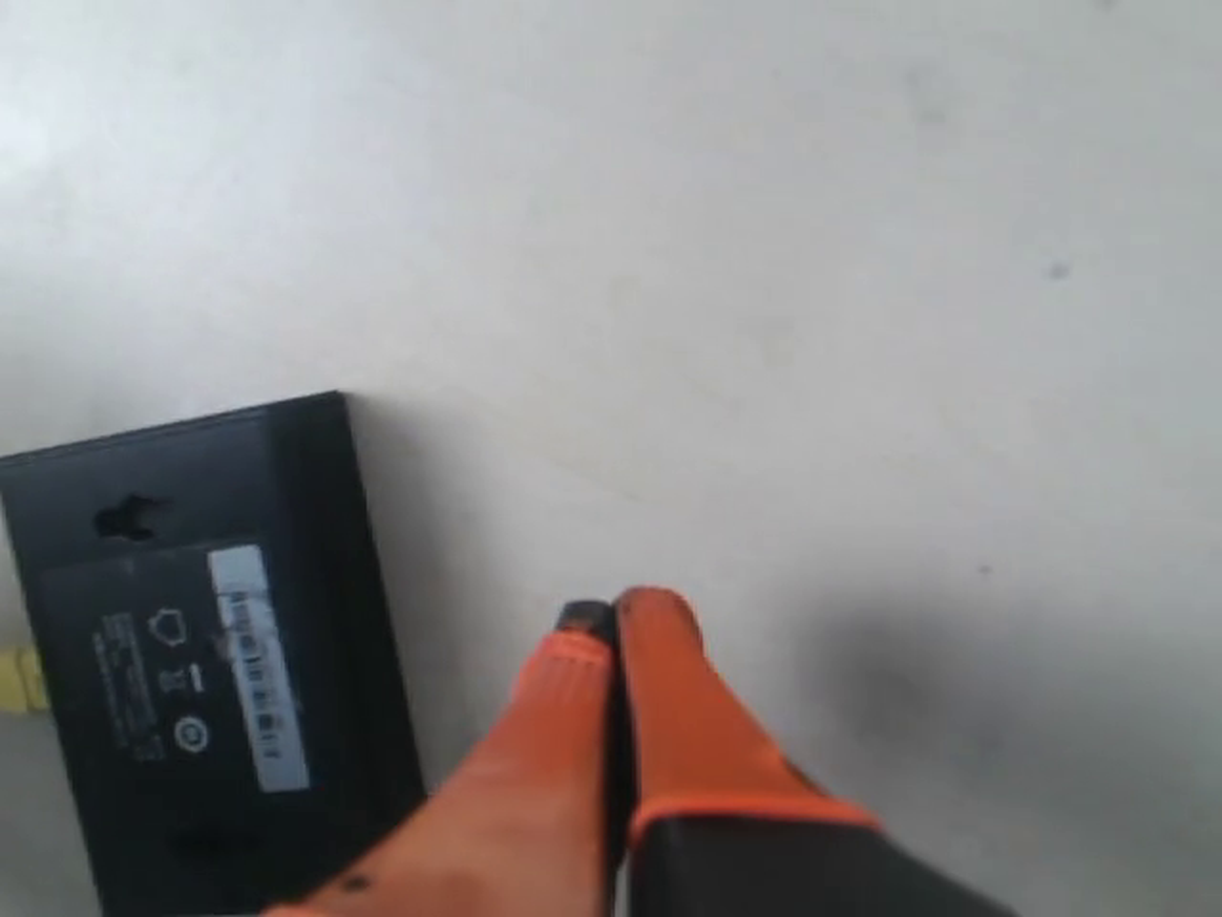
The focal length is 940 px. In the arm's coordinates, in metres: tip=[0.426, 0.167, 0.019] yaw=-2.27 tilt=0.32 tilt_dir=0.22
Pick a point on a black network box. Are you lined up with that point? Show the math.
Black network box: at (201, 581)
Where the gripper would land: (678, 578)
Gap right in the picture ≈ -0.074 m
Gap up in the picture ≈ 0.001 m
Picture right, in the arm's axes = (cos(yaw), sin(yaw)) = (cos(-2.27), sin(-2.27)) = (-0.644, -0.765)
Picture up, in the arm's axes = (-sin(yaw), cos(yaw)) = (0.765, -0.644)
Move = gap right × picture right + gap up × picture up = -0.074 × (-0.644, -0.765) + 0.001 × (0.765, -0.644) = (0.048, 0.056) m
Goal = tip + move = (0.426, 0.167) + (0.048, 0.056) = (0.474, 0.223) m
Length of the move = √(0.048² + 0.056²) = 0.074 m
Lined up (within 0.02 m)? 0.074 ≥ 0.02, so no
